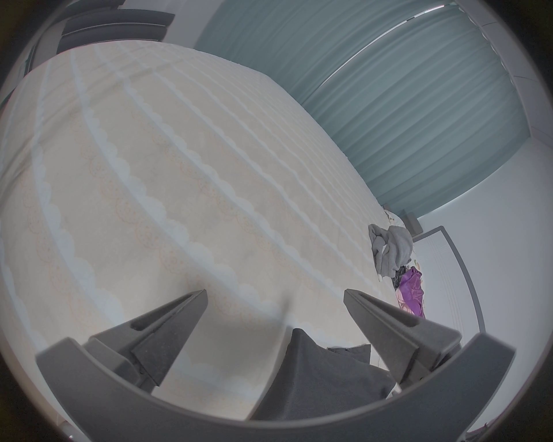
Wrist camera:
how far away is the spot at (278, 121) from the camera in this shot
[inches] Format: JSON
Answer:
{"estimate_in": 15.6}
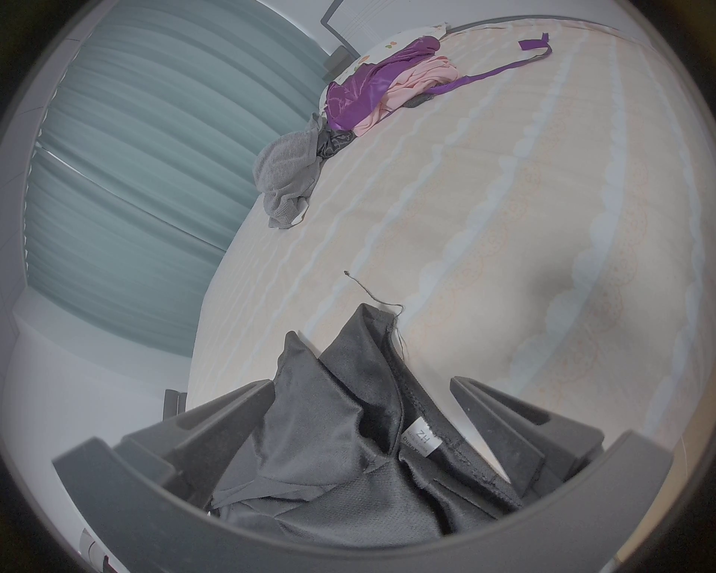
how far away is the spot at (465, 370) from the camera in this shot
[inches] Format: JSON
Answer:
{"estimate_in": 3.7}
